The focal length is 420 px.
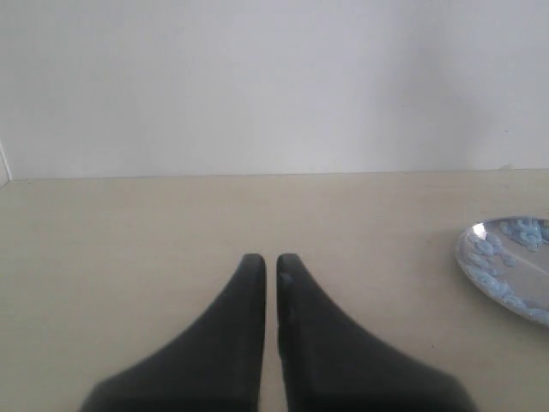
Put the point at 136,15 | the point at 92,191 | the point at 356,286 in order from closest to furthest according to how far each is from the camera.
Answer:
the point at 356,286, the point at 136,15, the point at 92,191

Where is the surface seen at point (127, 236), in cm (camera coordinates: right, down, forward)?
(-18.2, 6.2, 53.2)

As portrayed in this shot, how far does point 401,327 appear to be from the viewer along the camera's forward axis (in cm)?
37.4

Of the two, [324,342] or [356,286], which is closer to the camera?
[324,342]

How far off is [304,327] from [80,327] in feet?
1.238

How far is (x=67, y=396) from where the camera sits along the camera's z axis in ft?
1.058

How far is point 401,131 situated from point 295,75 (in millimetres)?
184

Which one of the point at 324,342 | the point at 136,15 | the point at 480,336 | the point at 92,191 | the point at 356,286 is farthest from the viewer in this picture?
the point at 92,191

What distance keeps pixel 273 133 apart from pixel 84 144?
30.1 cm

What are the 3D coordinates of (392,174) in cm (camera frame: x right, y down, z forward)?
(19.1, -1.9, 67.5)

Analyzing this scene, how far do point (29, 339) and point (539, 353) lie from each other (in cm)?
43.1

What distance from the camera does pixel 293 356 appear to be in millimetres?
65

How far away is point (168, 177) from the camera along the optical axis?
2.284 ft

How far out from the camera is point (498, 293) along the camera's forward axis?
1.302 feet

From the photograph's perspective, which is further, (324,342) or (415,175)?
(415,175)

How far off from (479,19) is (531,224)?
0.276 meters

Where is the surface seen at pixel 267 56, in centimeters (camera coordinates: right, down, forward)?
(-0.7, -18.4, 59.8)

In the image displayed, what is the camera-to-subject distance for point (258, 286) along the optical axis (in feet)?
0.310

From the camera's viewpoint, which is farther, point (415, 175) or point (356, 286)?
point (415, 175)

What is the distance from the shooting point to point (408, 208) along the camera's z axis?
0.574 metres

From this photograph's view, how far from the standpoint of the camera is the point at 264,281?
0.097m

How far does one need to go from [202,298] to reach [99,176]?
0.379m

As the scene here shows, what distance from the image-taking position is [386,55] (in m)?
0.591
